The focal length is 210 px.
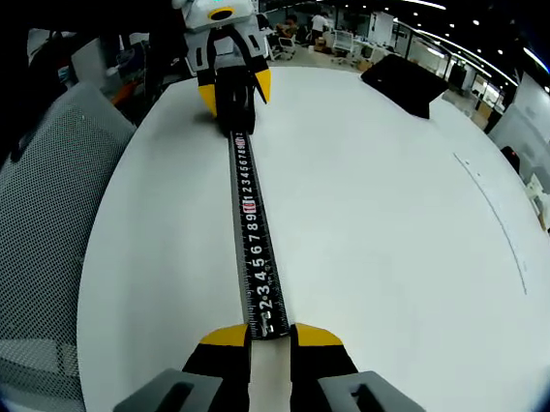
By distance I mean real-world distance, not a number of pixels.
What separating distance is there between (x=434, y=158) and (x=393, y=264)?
8.17 inches

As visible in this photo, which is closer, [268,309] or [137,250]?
[268,309]

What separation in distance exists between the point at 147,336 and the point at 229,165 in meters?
0.183

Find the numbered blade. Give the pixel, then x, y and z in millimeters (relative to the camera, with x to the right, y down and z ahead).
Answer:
[252, 239], at (-17, 25, 154)

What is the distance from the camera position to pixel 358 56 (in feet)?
10.132

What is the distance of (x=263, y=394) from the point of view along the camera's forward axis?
0.090 metres

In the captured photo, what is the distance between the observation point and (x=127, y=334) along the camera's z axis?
4.21 inches

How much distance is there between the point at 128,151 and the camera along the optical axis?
25.7 cm

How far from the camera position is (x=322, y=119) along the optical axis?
28.3 cm

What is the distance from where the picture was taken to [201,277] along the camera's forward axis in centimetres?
14.1

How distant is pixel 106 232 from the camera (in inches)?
6.43

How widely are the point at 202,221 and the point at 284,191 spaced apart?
3.15 inches

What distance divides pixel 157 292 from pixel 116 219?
0.106 metres

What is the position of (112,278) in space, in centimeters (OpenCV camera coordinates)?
(-14.8, 6.2, 13.5)

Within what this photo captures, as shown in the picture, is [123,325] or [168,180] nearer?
[123,325]

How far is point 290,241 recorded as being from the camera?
6.30 inches

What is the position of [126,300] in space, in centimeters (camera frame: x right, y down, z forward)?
(-12.4, 7.6, 12.4)

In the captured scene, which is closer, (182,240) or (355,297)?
(355,297)
